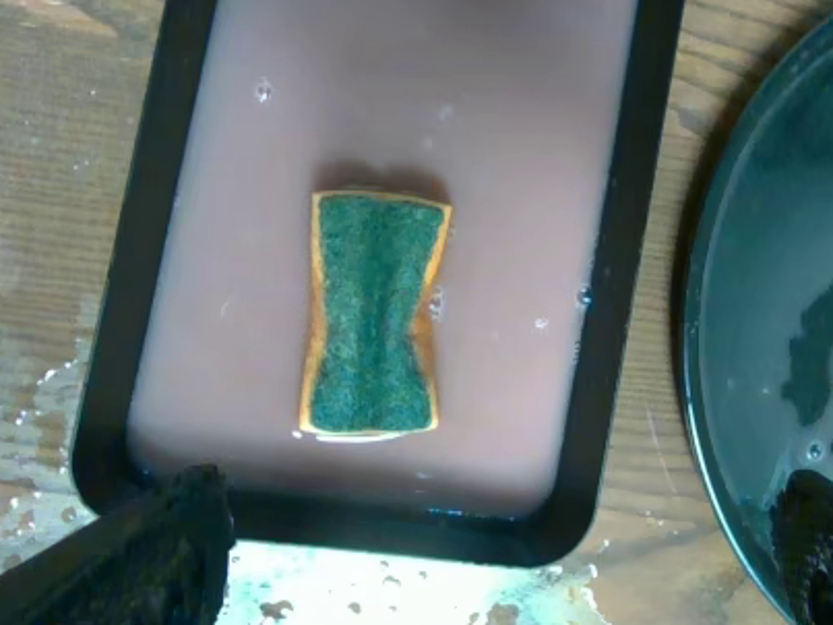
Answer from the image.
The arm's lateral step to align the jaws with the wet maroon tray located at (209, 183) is 115 millimetres left.
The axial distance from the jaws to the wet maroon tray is 178 millimetres.
